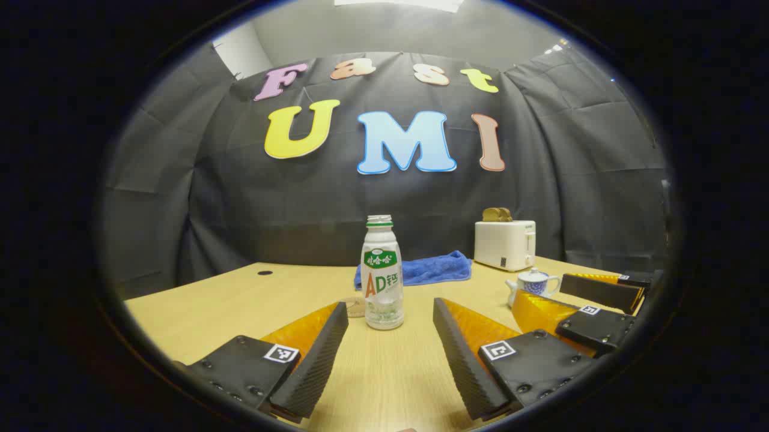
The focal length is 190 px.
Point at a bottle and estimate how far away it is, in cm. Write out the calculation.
Position in the image: (380, 254)
Edge pixels: (360, 273), (402, 271)
Size in the image = √((402 - 360)² + (273 - 271)²) = 42 px
True size ≈ 6.3 cm
Distance from the camera = focal length × true size / size in the image = 190 × 6.3 / 42 = 28.5 cm
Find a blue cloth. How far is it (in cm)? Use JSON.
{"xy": [447, 267], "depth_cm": 55.4}
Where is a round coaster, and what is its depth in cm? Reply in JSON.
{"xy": [356, 302], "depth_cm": 39.8}
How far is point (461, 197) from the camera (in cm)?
73.5
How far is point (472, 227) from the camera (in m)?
0.747
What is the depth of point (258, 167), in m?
0.665
